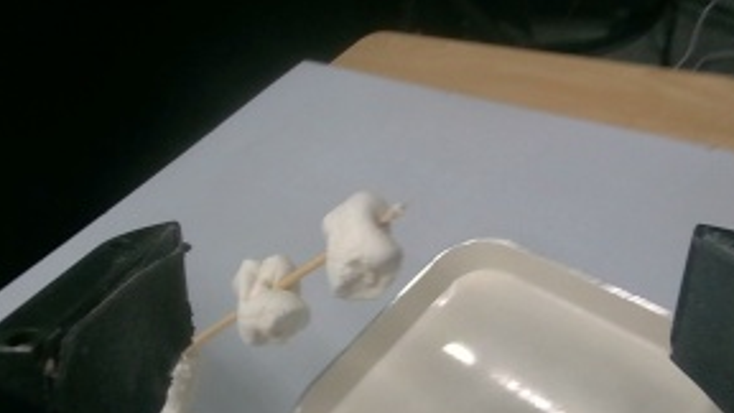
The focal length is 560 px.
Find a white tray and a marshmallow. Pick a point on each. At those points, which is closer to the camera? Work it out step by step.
White tray: pixel (503, 409), depth ≈ 24.7 cm
Marshmallow: pixel (271, 312), depth ≈ 14.6 cm
Depths: 14.6 < 24.7
Closer to the camera: marshmallow
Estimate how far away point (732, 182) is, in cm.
29.7
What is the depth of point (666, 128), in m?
0.369
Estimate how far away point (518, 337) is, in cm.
27.0
